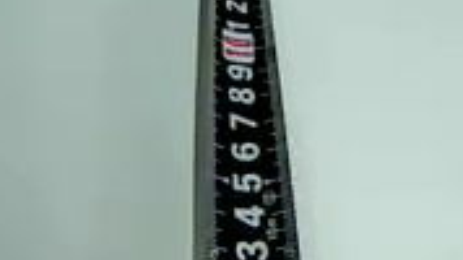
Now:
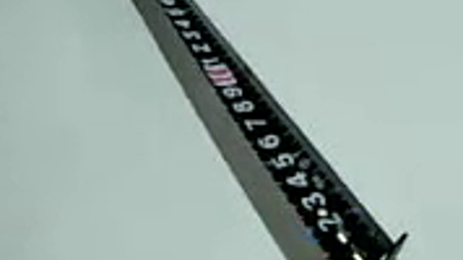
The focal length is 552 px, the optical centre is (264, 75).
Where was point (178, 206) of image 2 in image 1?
[114, 187]
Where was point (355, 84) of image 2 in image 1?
[406, 112]
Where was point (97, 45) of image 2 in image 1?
out of view
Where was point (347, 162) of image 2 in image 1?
[340, 212]
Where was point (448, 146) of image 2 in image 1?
out of view
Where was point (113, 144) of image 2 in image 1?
[88, 88]
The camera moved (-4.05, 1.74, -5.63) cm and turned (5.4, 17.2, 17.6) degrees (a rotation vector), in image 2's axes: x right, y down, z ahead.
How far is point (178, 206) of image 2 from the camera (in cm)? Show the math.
Match in image 1: (114, 187)
Lens distortion: too large to triangulate
Depth by eye ≈ 18.4 cm
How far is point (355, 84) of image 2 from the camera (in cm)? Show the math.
Match in image 1: (406, 112)
Lens distortion: small
Without the rotation = (406, 112) rotated by (-5.4, -17.2, -17.6) degrees = (252, 143)
Shift in x = 252 − 355 = -103 px
Pixels from centre = 252 − 264 = -12 px
Depth = (focal length × move right − pixels from centre × move ahead) / shift = (552 × (-4.05) − (-12) × (-5.63)) / (-103) = (-2235.6 − 67.56) / (-103) = -2303.16 / (-103) = 22.4 cm
